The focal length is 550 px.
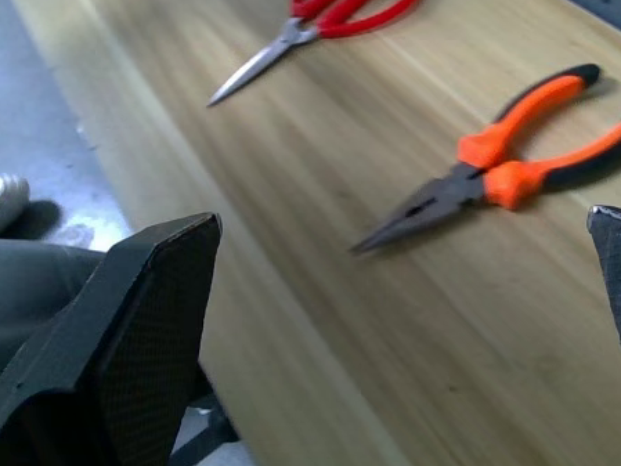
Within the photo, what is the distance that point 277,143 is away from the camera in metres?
0.313

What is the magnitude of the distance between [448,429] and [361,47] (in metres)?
0.222

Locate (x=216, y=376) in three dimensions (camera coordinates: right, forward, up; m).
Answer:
(-0.043, 0.263, -0.067)

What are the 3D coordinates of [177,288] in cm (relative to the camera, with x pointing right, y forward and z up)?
(-1.9, 8.3, -0.8)

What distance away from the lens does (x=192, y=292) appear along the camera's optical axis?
9.0cm

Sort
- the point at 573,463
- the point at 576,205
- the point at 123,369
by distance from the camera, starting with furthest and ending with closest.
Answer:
1. the point at 576,205
2. the point at 573,463
3. the point at 123,369

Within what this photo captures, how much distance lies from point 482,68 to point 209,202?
0.170 metres

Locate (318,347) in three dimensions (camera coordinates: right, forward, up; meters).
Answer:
(0.004, 0.253, -0.052)

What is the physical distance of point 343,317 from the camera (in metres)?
0.256

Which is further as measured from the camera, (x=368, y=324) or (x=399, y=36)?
(x=399, y=36)

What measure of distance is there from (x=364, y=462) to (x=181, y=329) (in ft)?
0.550

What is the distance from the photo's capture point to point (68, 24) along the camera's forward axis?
1.385 ft

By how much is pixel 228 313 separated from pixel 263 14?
0.684 ft

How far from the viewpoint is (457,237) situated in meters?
0.257

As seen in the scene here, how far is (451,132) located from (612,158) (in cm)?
8.0

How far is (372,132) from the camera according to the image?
29.8 cm

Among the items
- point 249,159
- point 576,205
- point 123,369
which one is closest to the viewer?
point 123,369

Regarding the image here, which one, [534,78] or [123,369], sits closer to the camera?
[123,369]

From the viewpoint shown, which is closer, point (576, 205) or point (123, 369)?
point (123, 369)

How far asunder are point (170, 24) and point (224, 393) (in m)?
0.263

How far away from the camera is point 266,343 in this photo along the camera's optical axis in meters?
0.262

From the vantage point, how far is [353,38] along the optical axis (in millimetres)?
334

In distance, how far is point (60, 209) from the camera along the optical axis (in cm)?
131.5
